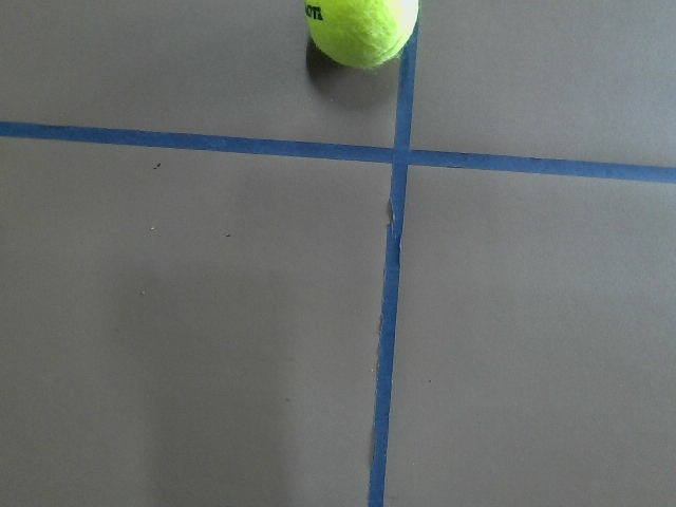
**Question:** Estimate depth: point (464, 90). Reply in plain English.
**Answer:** From where the picture was taken, point (464, 90) is about 0.320 meters away.

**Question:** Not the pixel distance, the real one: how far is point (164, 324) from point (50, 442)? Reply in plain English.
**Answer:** A straight line from point (164, 324) to point (50, 442) would be 0.110 meters long.

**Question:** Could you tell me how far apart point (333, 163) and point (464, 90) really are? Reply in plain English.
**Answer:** Straight-line distance, point (333, 163) to point (464, 90): 0.098 meters.

